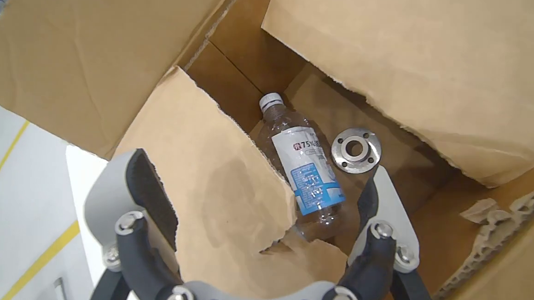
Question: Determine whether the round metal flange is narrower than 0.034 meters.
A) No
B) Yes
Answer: A

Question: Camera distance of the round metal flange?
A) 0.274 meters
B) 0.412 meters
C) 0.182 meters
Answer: A

